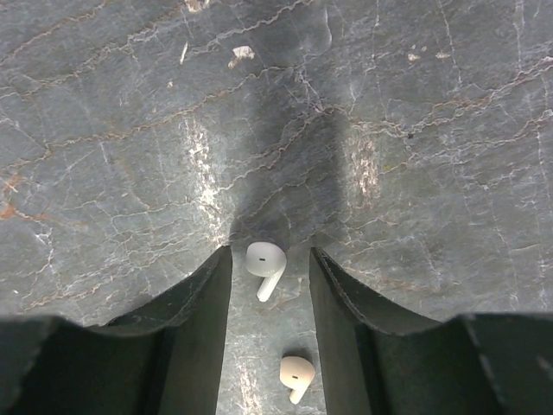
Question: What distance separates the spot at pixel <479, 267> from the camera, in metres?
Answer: The camera is 0.153 metres from the spot at pixel <479, 267>.

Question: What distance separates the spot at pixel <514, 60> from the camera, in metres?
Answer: The camera is 0.124 metres from the spot at pixel <514, 60>.

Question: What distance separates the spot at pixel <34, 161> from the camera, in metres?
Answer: The camera is 0.150 metres from the spot at pixel <34, 161>.

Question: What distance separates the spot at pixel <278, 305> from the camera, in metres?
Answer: The camera is 0.167 metres from the spot at pixel <278, 305>.

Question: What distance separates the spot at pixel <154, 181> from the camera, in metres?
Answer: The camera is 0.149 metres from the spot at pixel <154, 181>.

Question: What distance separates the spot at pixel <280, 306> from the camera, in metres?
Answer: The camera is 0.167 metres from the spot at pixel <280, 306>.

